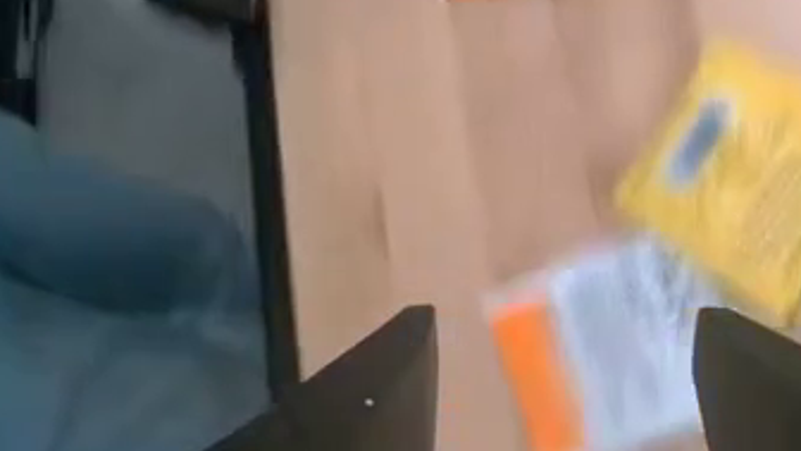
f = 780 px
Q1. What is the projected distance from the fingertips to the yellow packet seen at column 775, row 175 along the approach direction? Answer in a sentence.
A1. The yellow packet seen at column 775, row 175 is 12.5 cm ahead.

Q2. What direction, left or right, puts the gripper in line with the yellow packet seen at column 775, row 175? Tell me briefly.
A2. Confirmed: right.

